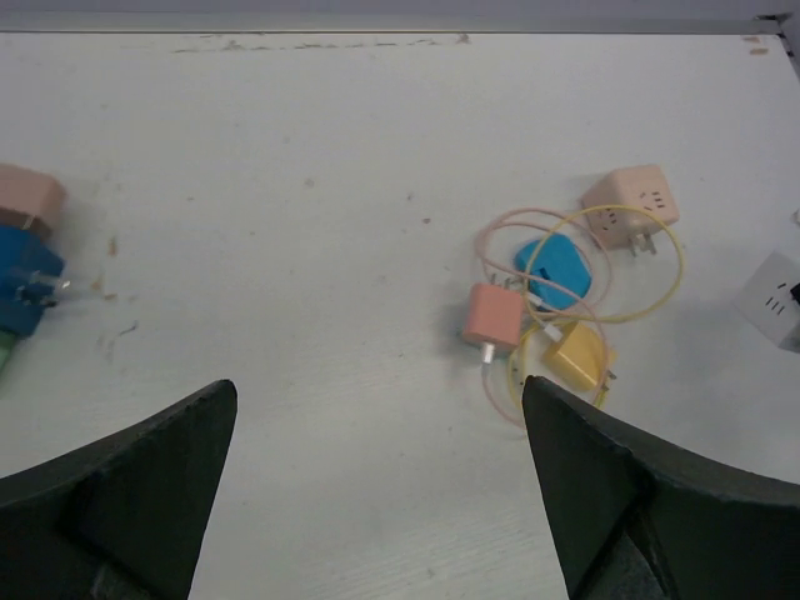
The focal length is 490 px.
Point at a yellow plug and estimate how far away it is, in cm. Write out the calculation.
Position in the image: (573, 356)
Edge pixels: (559, 341), (602, 373)
Span in the image = sqrt((602 - 559)^2 + (373 - 341)^2) = 54 px
True span ≈ 4.3 cm
Distance from the camera = focal length * true span / span in the image = 490 * 4.3 / 54 = 39.0 cm
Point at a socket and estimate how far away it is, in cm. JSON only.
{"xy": [765, 300], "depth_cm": 37.4}
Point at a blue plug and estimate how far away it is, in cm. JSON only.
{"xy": [29, 265], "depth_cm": 31.8}
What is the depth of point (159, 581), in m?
0.099
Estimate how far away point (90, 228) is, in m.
0.373
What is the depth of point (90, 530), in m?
0.077
